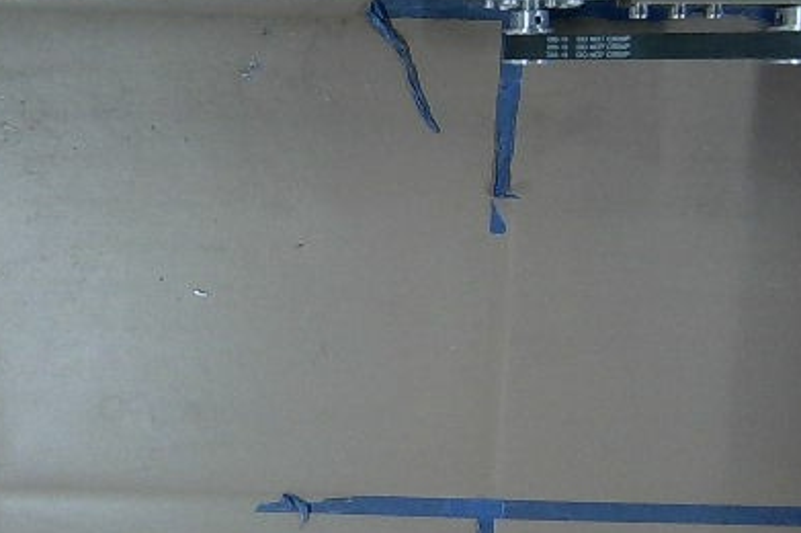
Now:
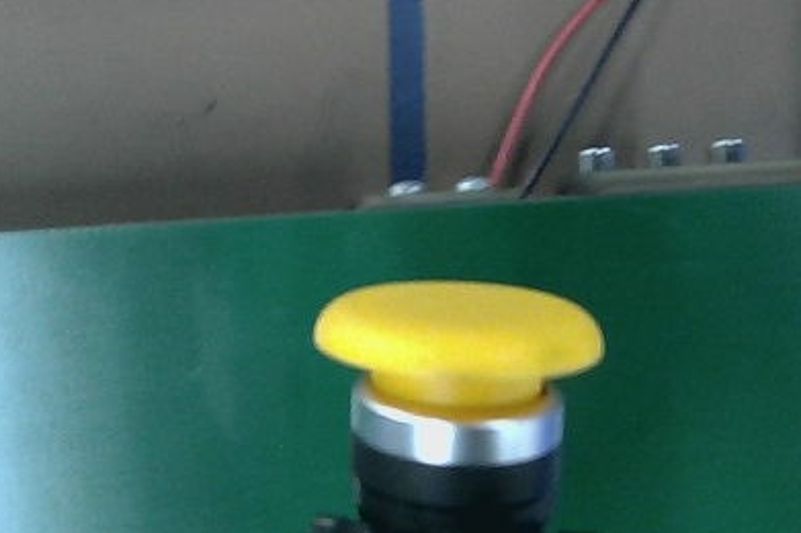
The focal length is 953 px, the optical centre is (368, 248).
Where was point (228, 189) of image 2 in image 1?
out of view
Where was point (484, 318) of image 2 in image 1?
out of view
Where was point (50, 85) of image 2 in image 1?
out of view
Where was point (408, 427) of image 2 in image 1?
out of view
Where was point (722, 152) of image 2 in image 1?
out of view
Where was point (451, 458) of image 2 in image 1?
out of view
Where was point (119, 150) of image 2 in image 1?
out of view
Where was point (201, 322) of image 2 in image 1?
out of view
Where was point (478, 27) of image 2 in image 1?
out of view
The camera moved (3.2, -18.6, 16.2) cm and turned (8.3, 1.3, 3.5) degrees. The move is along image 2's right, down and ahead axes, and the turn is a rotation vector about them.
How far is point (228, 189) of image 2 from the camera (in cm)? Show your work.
Same point in image 1: out of view, so can't triangulate
Depth ~ 27.1 cm
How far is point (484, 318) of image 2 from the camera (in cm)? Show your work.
Same point in image 1: out of view, so can't triangulate
Depth ~ 14.8 cm
